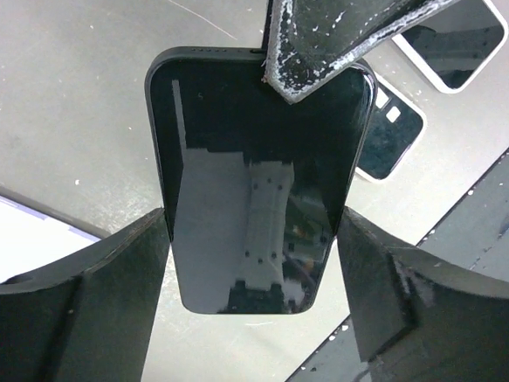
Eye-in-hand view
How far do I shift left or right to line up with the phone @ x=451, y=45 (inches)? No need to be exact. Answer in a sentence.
The TCP must translate sideways to align with the phone @ x=451, y=45, by 7 inches right.

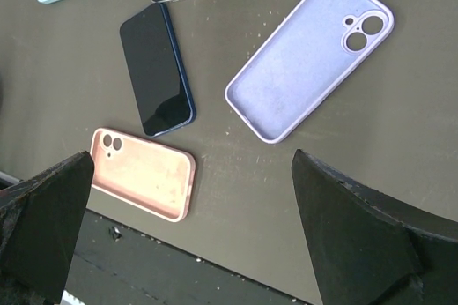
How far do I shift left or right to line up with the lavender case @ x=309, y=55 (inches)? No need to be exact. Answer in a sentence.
The TCP must translate sideways to align with the lavender case @ x=309, y=55, by 4 inches right.

